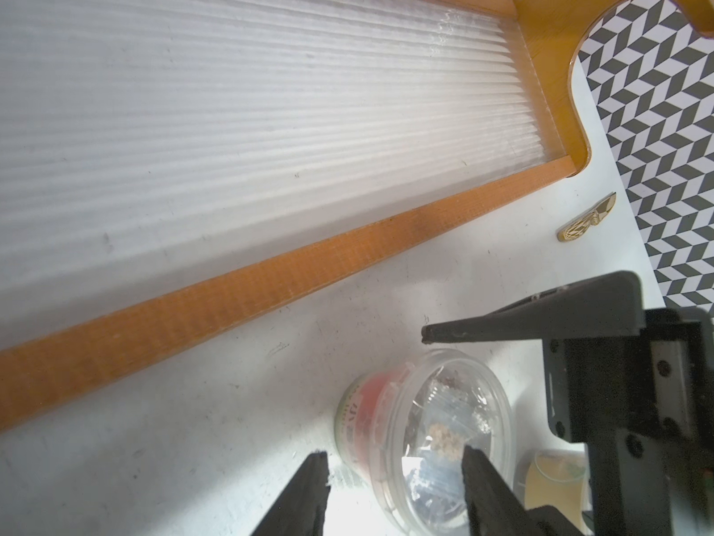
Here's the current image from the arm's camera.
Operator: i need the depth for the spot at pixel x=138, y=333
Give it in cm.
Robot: 11.0
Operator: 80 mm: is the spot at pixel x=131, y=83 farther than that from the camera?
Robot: Yes
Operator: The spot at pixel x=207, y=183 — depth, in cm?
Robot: 15.1
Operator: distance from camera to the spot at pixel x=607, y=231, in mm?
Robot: 403
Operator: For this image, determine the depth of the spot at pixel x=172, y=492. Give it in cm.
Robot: 12.0
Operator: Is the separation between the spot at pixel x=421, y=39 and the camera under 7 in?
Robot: No
